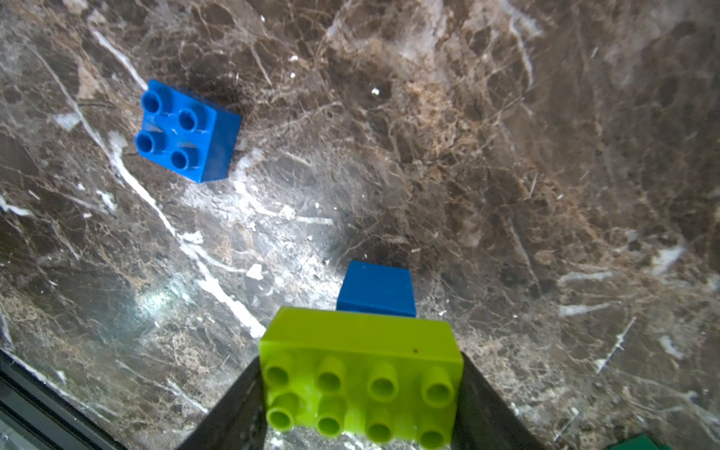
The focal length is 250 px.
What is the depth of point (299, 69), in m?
0.12
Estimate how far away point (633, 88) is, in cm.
10.4
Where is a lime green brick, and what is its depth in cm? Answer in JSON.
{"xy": [361, 374], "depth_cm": 7.8}
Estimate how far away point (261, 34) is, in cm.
11.5
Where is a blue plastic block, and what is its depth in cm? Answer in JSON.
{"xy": [186, 138], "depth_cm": 11.1}
